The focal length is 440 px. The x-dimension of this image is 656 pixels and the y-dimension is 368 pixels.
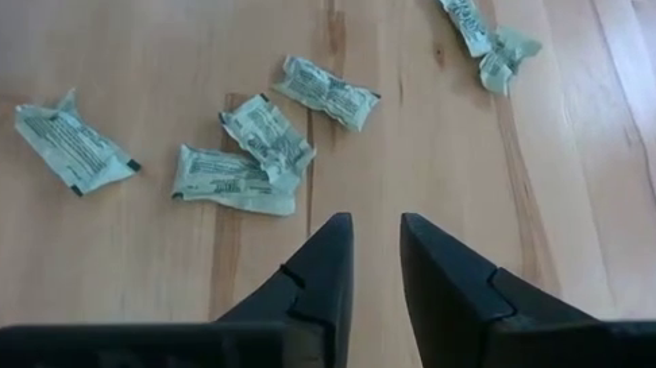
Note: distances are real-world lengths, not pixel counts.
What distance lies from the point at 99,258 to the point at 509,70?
0.244 m

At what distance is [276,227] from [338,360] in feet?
0.472

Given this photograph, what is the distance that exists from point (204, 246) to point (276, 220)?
0.114 ft

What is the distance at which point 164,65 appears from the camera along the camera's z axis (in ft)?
0.747

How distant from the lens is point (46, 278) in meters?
0.187

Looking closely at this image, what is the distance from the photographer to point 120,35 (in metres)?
0.227

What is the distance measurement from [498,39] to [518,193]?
0.101 meters

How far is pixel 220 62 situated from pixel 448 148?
13.6 centimetres

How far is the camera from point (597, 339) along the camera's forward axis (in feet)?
0.124

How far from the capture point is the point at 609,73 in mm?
303

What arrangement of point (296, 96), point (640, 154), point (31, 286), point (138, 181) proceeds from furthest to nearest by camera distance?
point (640, 154), point (296, 96), point (138, 181), point (31, 286)

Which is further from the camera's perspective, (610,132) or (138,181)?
(610,132)

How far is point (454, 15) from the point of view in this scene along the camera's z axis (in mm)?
271

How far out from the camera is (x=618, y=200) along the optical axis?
269 millimetres

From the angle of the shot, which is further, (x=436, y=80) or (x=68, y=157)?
(x=436, y=80)

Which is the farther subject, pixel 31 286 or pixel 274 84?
pixel 274 84

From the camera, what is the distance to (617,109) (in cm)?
29.3

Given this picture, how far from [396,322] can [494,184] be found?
0.099 meters

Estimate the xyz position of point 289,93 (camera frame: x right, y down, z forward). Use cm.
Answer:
(-2.0, -4.9, 23.6)

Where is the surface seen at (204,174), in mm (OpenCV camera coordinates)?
(-57, -5, 208)

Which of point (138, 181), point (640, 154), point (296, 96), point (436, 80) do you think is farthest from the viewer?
point (640, 154)

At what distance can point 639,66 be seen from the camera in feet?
1.024

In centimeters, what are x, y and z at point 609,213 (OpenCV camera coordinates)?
(17.3, 1.8, 26.4)
